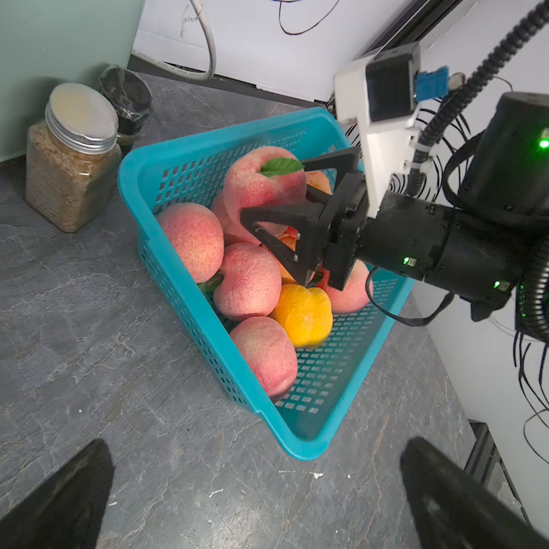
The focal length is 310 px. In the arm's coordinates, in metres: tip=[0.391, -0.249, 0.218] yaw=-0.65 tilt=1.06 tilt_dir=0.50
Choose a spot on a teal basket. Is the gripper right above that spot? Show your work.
Teal basket: pixel (172, 172)
Spot straight below the gripper: (103, 442)
Gap right in the image: about -0.002 m
Gap up in the image: about 0.197 m
Image right, in the arm's axes = (cos(yaw), sin(yaw)) = (cos(-0.65), sin(-0.65)) = (0.796, -0.605)
Image up, in the arm's axes = (-sin(yaw), cos(yaw)) = (0.605, 0.796)
Move = gap right * image right + gap up * image up = -0.002 * (0.796, -0.605) + 0.197 * (0.605, 0.796) = (0.118, 0.158) m
New position = tip + move = (0.391, -0.249) + (0.118, 0.158) = (0.509, -0.091) m
Length of the move = sqrt(0.118^2 + 0.158^2) = 0.197 m
Lined up (within 0.02 m)? 0.197 >= 0.02, so no
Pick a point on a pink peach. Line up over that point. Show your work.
Pink peach: pixel (190, 223)
Spot straight below the gripper: (103, 442)
Gap right in the image: about 0.023 m
Gap up in the image: about 0.163 m
Image right, in the arm's axes = (cos(yaw), sin(yaw)) = (cos(-0.65), sin(-0.65)) = (0.796, -0.605)
Image up, in the arm's axes = (-sin(yaw), cos(yaw)) = (0.605, 0.796)
Move = gap right * image right + gap up * image up = 0.023 * (0.796, -0.605) + 0.163 * (0.605, 0.796) = (0.117, 0.116) m
New position = tip + move = (0.391, -0.249) + (0.117, 0.116) = (0.508, -0.133) m
Length of the move = sqrt(0.117^2 + 0.116^2) = 0.165 m
Lined up before the move (within 0.02 m)? 0.165 >= 0.02, so no
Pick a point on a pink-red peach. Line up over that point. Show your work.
Pink-red peach: pixel (263, 344)
Spot straight below the gripper: (103, 442)
Gap right in the image: about 0.104 m
Gap up in the image: about 0.074 m
Image right, in the arm's axes = (cos(yaw), sin(yaw)) = (cos(-0.65), sin(-0.65)) = (0.796, -0.605)
Image up, in the arm's axes = (-sin(yaw), cos(yaw)) = (0.605, 0.796)
Move = gap right * image right + gap up * image up = 0.104 * (0.796, -0.605) + 0.074 * (0.605, 0.796) = (0.128, -0.004) m
New position = tip + move = (0.391, -0.249) + (0.128, -0.004) = (0.519, -0.253) m
Length of the move = sqrt(0.128^2 + (-0.004)^2) = 0.128 m
Lined up before the move (within 0.02 m)? 0.128 >= 0.02, so no
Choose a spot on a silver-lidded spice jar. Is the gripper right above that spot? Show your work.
Silver-lidded spice jar: pixel (74, 153)
Spot straight below the gripper: (103, 442)
Gap right in the image: about -0.073 m
Gap up in the image: about 0.168 m
Image right, in the arm's axes = (cos(yaw), sin(yaw)) = (cos(-0.65), sin(-0.65)) = (0.796, -0.605)
Image up, in the arm's axes = (-sin(yaw), cos(yaw)) = (0.605, 0.796)
Move = gap right * image right + gap up * image up = -0.073 * (0.796, -0.605) + 0.168 * (0.605, 0.796) = (0.044, 0.178) m
New position = tip + move = (0.391, -0.249) + (0.044, 0.178) = (0.435, -0.071) m
Length of the move = sqrt(0.044^2 + 0.178^2) = 0.183 m
Lined up (within 0.02 m)? 0.183 >= 0.02, so no
